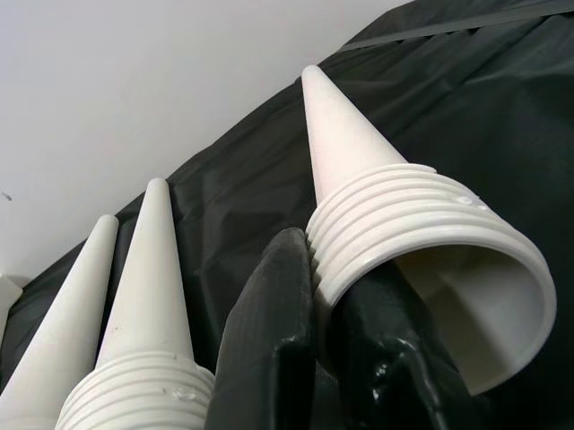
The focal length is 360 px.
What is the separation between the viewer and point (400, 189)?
74 millimetres

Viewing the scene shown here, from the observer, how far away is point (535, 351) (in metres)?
0.070

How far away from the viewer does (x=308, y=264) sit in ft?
0.228

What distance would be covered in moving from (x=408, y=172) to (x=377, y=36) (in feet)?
1.453

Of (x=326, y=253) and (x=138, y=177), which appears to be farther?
(x=138, y=177)

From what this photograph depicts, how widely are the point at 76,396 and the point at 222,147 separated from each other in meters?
0.371

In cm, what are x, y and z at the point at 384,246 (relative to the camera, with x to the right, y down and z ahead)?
(1.6, 0.6, 6.1)

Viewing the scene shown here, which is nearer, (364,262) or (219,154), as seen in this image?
(364,262)

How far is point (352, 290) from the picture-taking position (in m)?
0.062

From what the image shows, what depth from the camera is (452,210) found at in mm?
65

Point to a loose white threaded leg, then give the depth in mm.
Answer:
[403,233], 62 mm

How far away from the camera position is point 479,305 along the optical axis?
0.083 m

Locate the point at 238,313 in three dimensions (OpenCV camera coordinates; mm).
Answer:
(-8, 18, 62)

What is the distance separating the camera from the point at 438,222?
0.062m

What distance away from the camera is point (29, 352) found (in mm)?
196
